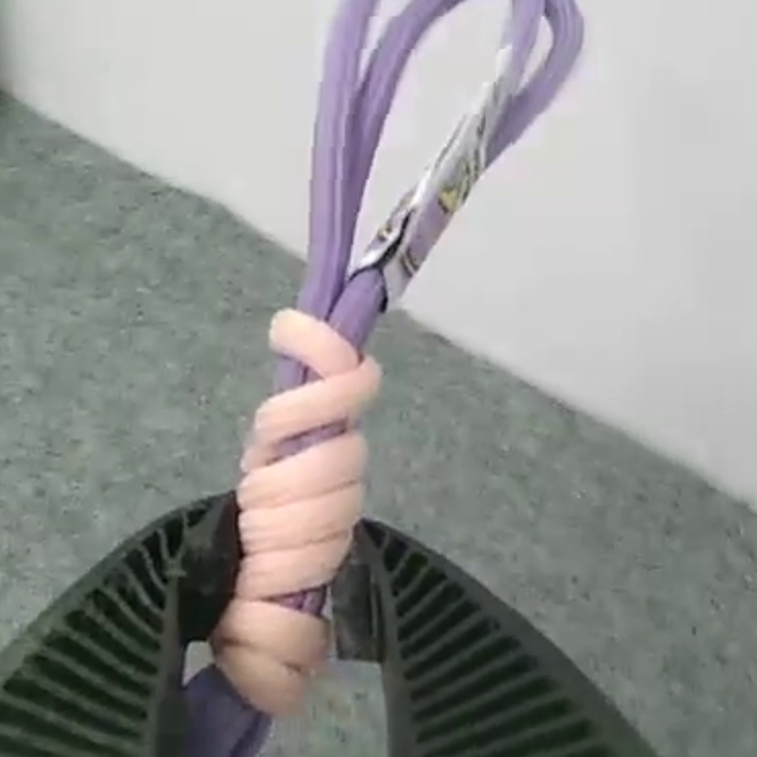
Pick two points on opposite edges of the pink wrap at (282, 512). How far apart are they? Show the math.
True size ≈ 1.5 cm
Endpoints: (240, 506), (355, 524)
Size in pixels = √((355 − 240)² + (524 − 506)²) = 116 px
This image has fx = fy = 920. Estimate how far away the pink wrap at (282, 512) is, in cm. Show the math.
Depth = focal length × true size ÷ size in pixels = 920 × 1.5 ÷ 116 = 11.9 cm
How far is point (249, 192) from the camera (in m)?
0.41
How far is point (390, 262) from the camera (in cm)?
11.9
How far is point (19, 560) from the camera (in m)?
0.31
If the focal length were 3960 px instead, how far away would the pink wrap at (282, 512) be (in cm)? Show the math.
Depth = focal length × true size ÷ size in pixels = 3960 × 1.5 ÷ 116 = 51.2 cm
